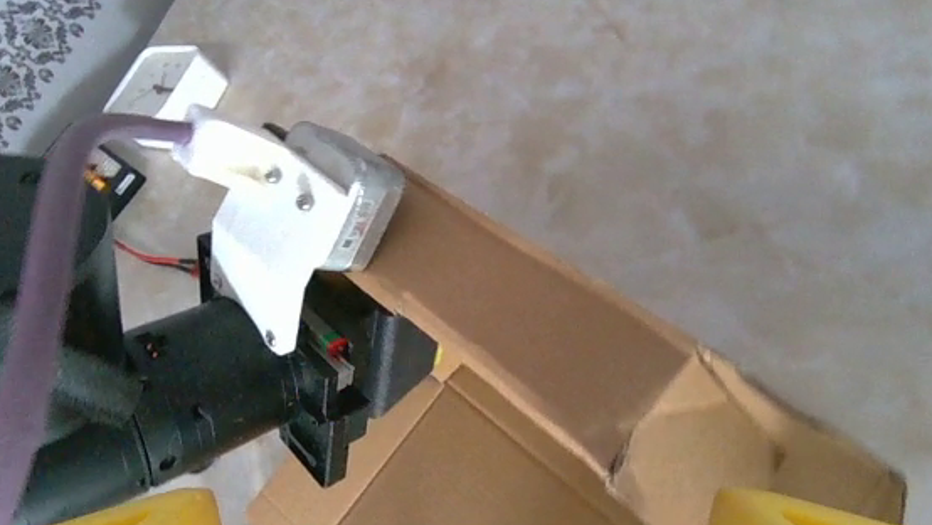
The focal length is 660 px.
How far does the hand need to go straight ahead to be even with the box at (x=500, y=515)?
179 mm
What lateral correction lines the TCP up with the box at (x=500, y=515)?
20 mm right
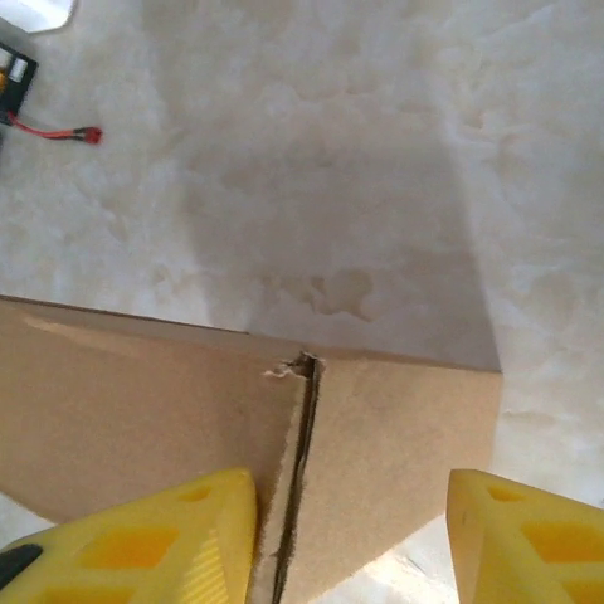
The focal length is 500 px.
How far does the hand need to go straight ahead to be even with the cardboard box at (x=82, y=412)?
35 mm
What lateral correction lines the TCP up with the cardboard box at (x=82, y=412)?
70 mm left
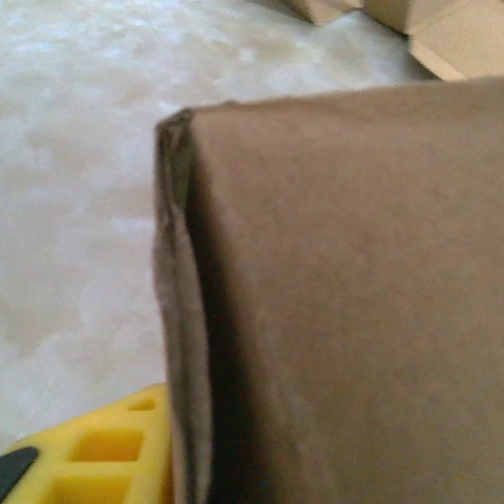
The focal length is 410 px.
How far does the hand need to go straight ahead to be even with the box at (x=461, y=39)?
315 mm
What lateral correction lines the TCP up with the box at (x=461, y=39)?
214 mm right
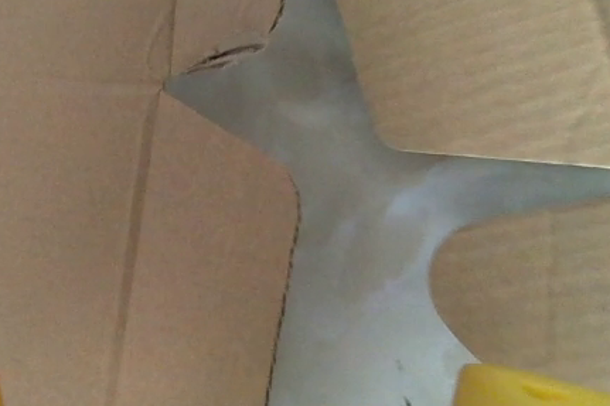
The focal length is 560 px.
How far does the hand need to go straight ahead to be even with the cardboard at (x=3, y=201)?
69 mm
What lateral correction lines the TCP up with the cardboard at (x=3, y=201)?
62 mm left
